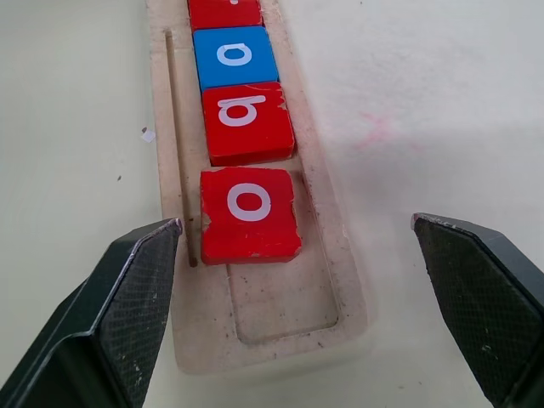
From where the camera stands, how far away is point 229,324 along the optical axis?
0.10m

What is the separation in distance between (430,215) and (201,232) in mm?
68

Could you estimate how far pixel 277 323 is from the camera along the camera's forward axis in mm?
98

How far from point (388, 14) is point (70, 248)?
6.70 inches

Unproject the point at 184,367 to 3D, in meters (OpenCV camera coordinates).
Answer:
(-0.024, 0.046, 0.093)

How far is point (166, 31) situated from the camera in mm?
144

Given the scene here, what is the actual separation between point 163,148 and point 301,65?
0.07 m

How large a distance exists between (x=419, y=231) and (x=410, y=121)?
57 mm

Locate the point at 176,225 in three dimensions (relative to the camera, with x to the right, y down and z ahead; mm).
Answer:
(-28, 7, 99)

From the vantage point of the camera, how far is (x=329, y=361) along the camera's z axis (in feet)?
0.31

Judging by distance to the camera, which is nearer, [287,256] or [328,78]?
[287,256]

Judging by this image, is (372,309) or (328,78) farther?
(328,78)

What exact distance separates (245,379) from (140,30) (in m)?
0.15

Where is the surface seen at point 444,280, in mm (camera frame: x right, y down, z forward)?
(45, 20, 85)

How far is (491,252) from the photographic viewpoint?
0.225 ft

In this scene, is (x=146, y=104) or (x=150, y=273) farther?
(x=146, y=104)

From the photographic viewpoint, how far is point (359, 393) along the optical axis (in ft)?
0.30

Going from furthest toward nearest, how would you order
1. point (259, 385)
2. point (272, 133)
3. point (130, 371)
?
point (272, 133), point (259, 385), point (130, 371)

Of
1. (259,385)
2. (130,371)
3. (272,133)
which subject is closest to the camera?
(130,371)

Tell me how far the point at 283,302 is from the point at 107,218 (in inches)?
2.53

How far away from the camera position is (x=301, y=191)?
0.12 metres

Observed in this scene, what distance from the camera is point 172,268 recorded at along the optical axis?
0.09 m

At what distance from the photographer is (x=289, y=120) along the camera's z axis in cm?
12.7
